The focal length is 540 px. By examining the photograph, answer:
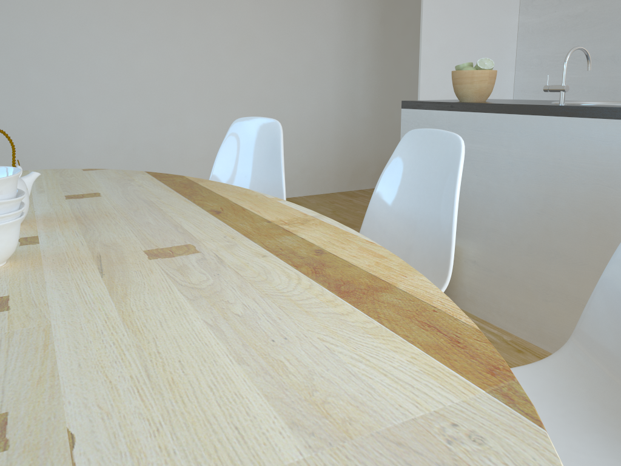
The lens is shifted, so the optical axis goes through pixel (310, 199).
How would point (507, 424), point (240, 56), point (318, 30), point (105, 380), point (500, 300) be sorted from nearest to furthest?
point (507, 424) < point (105, 380) < point (500, 300) < point (240, 56) < point (318, 30)

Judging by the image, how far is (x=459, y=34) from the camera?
3.97 meters

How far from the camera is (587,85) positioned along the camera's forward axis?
3.77 metres

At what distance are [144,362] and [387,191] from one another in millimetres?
1178

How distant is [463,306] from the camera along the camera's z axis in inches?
98.5

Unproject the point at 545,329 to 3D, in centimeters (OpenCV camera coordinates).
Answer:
(92, 51, 210)

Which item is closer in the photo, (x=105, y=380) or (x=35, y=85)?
(x=105, y=380)

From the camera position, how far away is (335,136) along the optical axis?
5.19 meters

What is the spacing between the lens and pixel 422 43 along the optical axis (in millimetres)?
3819

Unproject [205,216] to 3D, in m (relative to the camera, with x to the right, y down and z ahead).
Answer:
(-0.24, 0.04, 1.25)

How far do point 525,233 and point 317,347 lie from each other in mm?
1746

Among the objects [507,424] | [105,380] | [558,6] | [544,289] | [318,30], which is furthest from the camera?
[318,30]

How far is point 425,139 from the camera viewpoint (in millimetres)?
1569

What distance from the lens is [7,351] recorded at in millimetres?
613

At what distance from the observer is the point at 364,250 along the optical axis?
98cm

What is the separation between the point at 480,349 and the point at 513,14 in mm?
4153

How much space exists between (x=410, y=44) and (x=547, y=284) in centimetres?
384

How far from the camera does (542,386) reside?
101cm

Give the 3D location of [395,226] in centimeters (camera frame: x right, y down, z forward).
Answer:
(26, 8, 163)

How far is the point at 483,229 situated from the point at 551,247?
346 millimetres

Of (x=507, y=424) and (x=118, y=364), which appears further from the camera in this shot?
(x=118, y=364)

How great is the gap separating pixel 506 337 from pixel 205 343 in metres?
1.90

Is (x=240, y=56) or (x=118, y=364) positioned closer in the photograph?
(x=118, y=364)
